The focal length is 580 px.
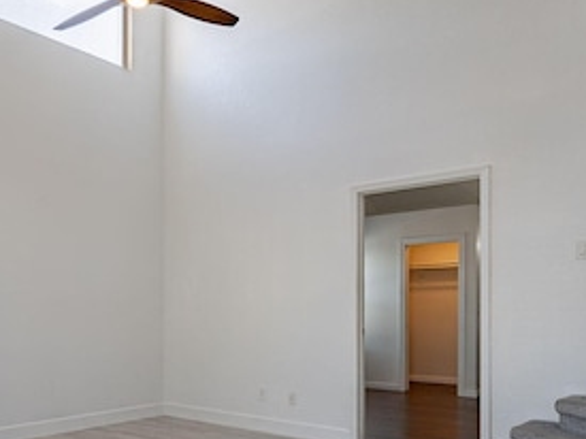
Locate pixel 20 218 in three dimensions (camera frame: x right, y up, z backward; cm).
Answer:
(-239, 3, -476)

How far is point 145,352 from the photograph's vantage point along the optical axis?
5.81 meters

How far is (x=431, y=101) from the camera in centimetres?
503

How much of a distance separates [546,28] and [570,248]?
155 centimetres

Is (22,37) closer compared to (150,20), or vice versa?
(22,37)

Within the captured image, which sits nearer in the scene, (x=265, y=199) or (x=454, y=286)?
(x=265, y=199)

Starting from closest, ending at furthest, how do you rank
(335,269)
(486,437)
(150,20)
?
1. (486,437)
2. (335,269)
3. (150,20)

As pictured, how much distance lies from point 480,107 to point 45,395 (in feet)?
13.9

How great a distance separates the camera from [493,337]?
4.51 metres

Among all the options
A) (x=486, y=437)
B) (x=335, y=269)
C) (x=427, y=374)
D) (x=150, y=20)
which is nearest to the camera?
(x=486, y=437)

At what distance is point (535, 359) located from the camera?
172 inches

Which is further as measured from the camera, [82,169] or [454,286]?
[454,286]

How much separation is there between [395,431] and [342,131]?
2.79 metres

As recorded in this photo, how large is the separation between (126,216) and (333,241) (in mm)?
2142

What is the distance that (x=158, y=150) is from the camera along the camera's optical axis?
6371 mm

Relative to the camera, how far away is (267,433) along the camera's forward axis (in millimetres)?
5165

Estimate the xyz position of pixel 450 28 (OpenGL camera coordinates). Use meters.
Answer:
(1.12, 1.41, -5.07)

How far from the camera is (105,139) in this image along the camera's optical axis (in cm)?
570

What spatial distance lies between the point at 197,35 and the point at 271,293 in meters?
2.90

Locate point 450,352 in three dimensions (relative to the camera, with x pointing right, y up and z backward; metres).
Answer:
(2.29, -2.07, -9.26)

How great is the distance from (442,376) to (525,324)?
511 centimetres

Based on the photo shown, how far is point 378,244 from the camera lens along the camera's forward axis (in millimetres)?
8894

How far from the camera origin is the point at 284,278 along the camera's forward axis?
5.40 meters
